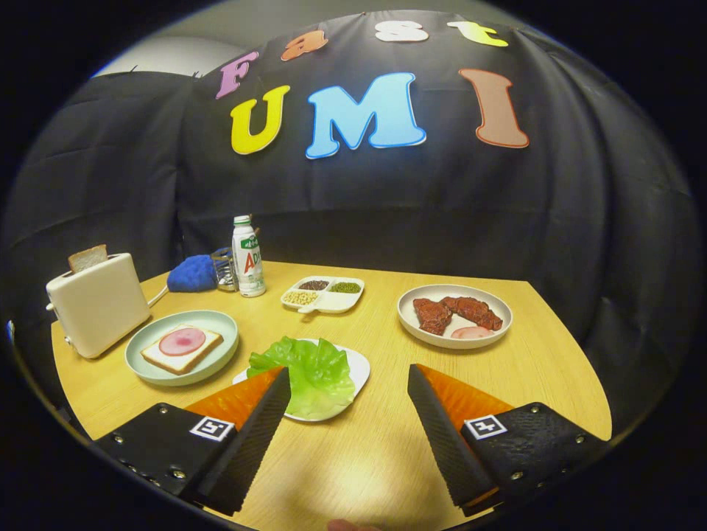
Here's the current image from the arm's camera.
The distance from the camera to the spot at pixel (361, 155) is 21.7 inches.
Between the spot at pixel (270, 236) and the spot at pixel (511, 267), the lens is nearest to the spot at pixel (511, 267).
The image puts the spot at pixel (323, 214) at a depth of 26.2 inches.
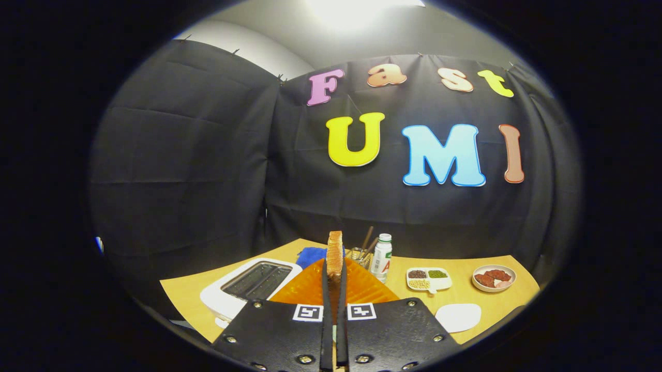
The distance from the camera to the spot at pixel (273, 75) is 39.7 inches.
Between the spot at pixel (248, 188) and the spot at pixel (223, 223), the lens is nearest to the spot at pixel (223, 223).
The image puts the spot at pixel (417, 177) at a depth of 25.6 inches.
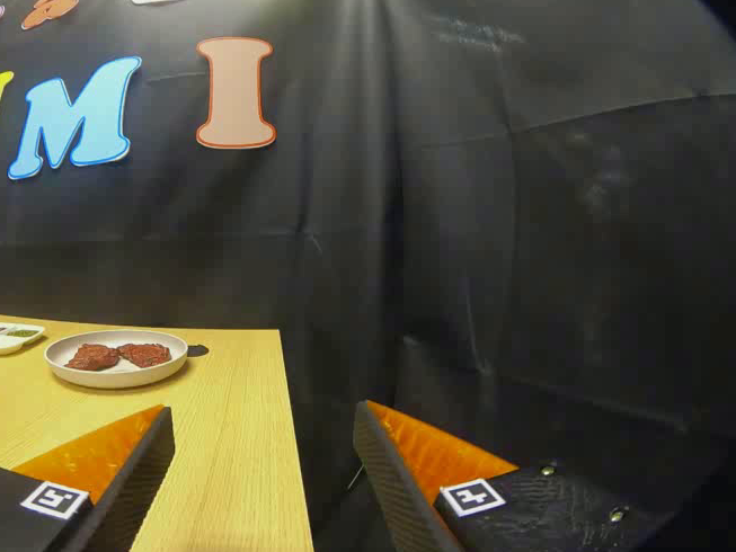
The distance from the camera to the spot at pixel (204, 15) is 19.1 inches.
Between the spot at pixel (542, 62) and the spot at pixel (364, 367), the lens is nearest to the spot at pixel (542, 62).
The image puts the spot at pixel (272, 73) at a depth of 21.0 inches.
